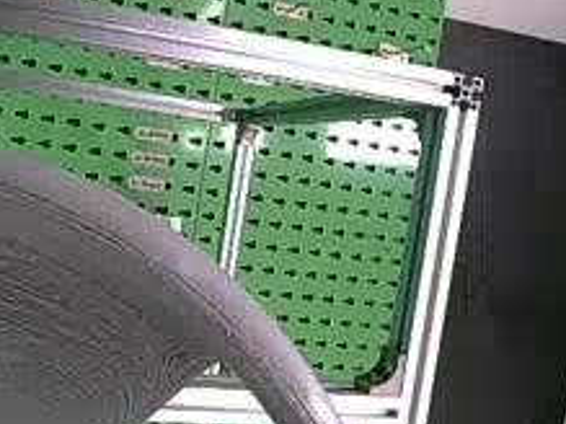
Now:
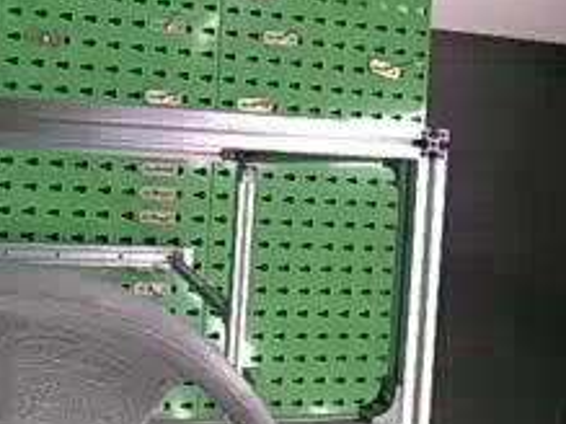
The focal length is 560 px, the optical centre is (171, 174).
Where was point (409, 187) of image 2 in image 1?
[434, 143]
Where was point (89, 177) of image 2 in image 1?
[79, 135]
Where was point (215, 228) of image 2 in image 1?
[206, 200]
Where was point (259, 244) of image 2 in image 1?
[250, 219]
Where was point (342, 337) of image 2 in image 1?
[324, 322]
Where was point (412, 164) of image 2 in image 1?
[440, 114]
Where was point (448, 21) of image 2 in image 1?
[462, 13]
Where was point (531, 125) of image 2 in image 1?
[534, 126]
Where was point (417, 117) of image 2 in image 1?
hidden
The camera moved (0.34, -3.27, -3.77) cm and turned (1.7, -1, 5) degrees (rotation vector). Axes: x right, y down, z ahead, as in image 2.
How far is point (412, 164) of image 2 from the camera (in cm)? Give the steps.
In image 1: (440, 114)
Lens distortion: small
Without the rotation = (440, 114) rotated by (-1.7, 1, -5) degrees = (446, 107)
Disparity in y = 107 - 164 = -57 px
Pixels from centre = 107 - 174 = -67 px
Depth = (focal length * move down - pixels from centre * move ahead) / disparity = (560 * (-3.27) - (-67) * (-3.77)) / (-57) = (-1831.2 - 252.59) / (-57) = -2083.79 / (-57) = 36.6 cm
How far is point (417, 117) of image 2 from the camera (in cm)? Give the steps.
In image 1: hidden, so can't triangulate
Depth: about 128.1 cm
